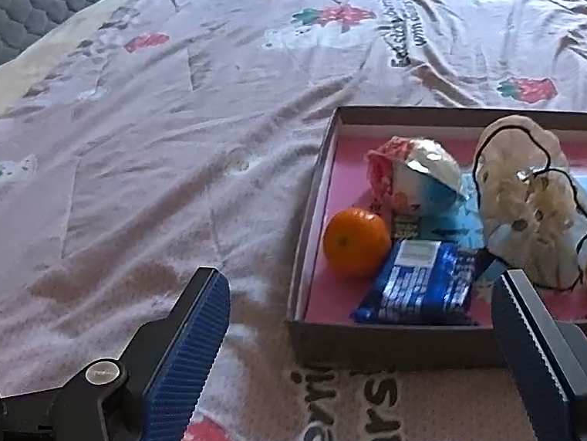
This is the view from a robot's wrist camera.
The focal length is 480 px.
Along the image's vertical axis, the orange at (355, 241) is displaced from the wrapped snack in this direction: down.
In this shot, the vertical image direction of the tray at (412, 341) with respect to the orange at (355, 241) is down.
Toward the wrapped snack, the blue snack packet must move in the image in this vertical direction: up.
